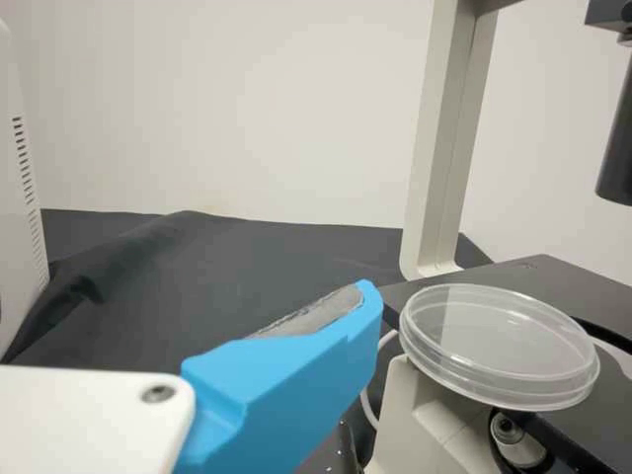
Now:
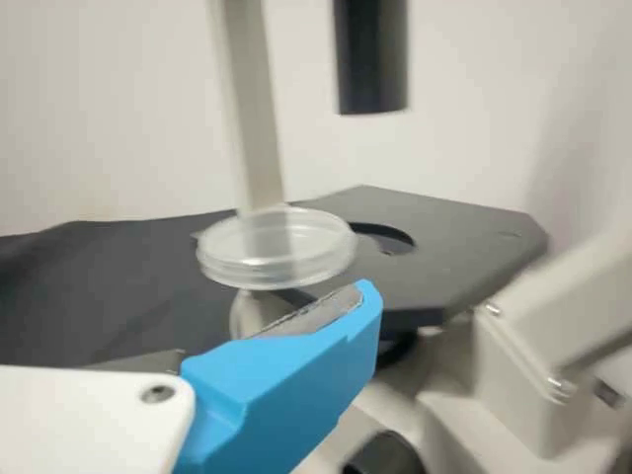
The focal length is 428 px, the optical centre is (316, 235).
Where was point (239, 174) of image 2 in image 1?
[412, 220]
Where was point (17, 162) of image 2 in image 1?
[151, 148]
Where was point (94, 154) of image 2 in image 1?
[221, 152]
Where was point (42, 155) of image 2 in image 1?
[175, 145]
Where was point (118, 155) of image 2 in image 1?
[243, 156]
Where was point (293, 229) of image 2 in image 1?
[503, 313]
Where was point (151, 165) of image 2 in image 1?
[271, 170]
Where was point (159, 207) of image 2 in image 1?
[270, 212]
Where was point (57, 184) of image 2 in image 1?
[182, 174]
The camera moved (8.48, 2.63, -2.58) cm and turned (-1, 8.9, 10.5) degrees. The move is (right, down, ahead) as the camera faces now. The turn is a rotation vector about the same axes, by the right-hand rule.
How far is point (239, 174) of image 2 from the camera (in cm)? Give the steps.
Match in image 1: (412, 220)
Lens distortion: small
Corrected for the turn = (412, 220) rotated by (1, -8.9, -10.5) degrees = (340, 202)
Disparity in x = 340 - 239 = 101 px
Pixels from centre = 340 - 316 = 24 px
Depth = (focal length · move right - pixels from centre · move ahead) / disparity = (428 · 8.48 - 24 · (-2.58)) / 101 = (3629.44 - (-61.92)) / 101 = 3691.36 / 101 = 36.5 cm
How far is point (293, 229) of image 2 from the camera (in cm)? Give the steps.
Match in image 1: (503, 313)
Lens distortion: small
Corrected for the turn = (503, 313) rotated by (1, -8.9, -10.5) degrees = (438, 274)
Disparity in x = 438 - 293 = 145 px
Pixels from centre = 438 - 316 = 122 px
Depth = (focal length · move right - pixels from centre · move ahead) / disparity = (428 · 8.48 - 122 · (-2.58)) / 145 = (3629.44 - (-314.76)) / 145 = 3944.2 / 145 = 27.2 cm
